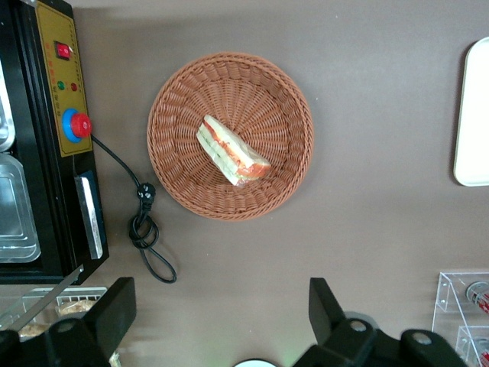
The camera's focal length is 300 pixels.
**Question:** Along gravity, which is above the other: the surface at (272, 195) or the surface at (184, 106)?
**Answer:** surface at (272, 195)

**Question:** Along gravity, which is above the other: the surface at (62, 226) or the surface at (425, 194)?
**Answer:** surface at (62, 226)

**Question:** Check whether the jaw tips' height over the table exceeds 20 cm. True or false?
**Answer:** true

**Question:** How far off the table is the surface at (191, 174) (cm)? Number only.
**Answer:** 1.5

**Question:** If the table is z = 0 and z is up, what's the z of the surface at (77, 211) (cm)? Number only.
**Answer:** 10.0

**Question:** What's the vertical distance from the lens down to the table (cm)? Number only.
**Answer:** 57.9

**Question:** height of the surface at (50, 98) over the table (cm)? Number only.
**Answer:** 12.3

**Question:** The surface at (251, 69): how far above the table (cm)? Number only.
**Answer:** 4.4

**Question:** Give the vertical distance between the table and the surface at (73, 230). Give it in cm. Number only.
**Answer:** 11.9

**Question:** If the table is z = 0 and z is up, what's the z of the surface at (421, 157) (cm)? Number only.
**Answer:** 0.0

